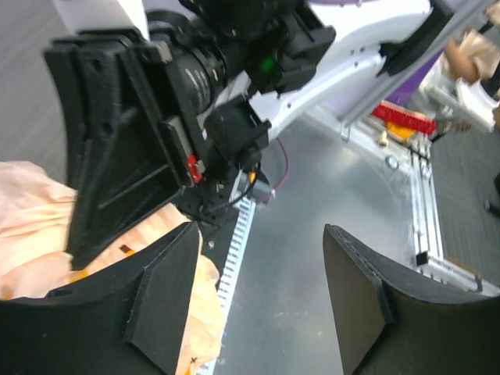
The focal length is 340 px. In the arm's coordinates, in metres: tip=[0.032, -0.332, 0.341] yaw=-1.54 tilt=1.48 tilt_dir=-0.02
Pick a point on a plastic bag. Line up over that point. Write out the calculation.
Plastic bag: pixel (4, 208)
Where the gripper would land: (128, 345)
Error right in the picture ≈ -0.111 m
Error up in the picture ≈ 0.022 m
Picture right, in the arm's axes = (cos(yaw), sin(yaw)) = (cos(-1.54), sin(-1.54)) = (0.031, -1.000)
Picture up, in the arm's axes = (-sin(yaw), cos(yaw)) = (1.000, 0.031)
Move = error right × picture right + error up × picture up = -0.111 × (0.031, -1.000) + 0.022 × (1.000, 0.031) = (0.019, 0.112) m
Target = tip + move = (0.032, -0.332) + (0.019, 0.112) = (0.051, -0.220) m
Length of the move = √(0.019² + 0.112²) = 0.114 m
Already lined up (within 0.02 m)? 0.114 ≥ 0.02, so no
